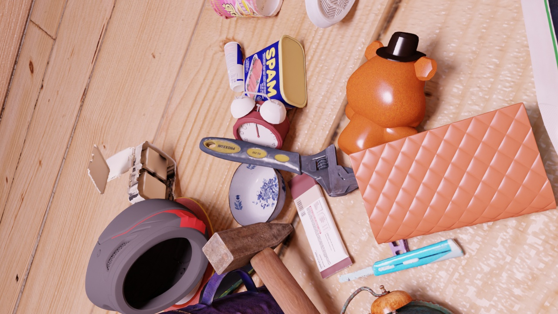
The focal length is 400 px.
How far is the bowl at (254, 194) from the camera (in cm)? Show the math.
Edge pixels: (246, 163), (246, 225)
True size parallel to the image plane ≈ 9.9 cm
Size in pixels = 225 − 163 = 62 px
Distance from the camera = focal length × true size / size in pixels = 400 × 9.9 / 62 = 63.9 cm
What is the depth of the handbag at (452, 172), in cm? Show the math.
Edge pixels: (365, 207), (540, 155)
True size parallel to the image plane ≈ 19.5 cm
Size in pixels = √((540 − 365)² + (207 − 155)²) = 183 px
Distance from the camera = focal length × true size / size in pixels = 400 × 19.5 / 183 = 42.6 cm
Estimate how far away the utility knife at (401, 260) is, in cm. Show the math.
Edge pixels: (339, 277), (461, 248)
True size parallel to the image plane ≈ 14.9 cm
Size in pixels = √((461 − 339)² + (277 − 248)²) = 125 px
Distance from the camera = focal length × true size / size in pixels = 400 × 14.9 / 125 = 47.7 cm
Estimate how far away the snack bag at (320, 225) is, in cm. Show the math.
Edge pixels: (299, 175), (338, 271)
True size parallel to the image plane ≈ 15.1 cm
Size in pixels = √((338 − 299)² + (271 − 175)²) = 104 px
Distance from the camera = focal length × true size / size in pixels = 400 × 15.1 / 104 = 58.1 cm
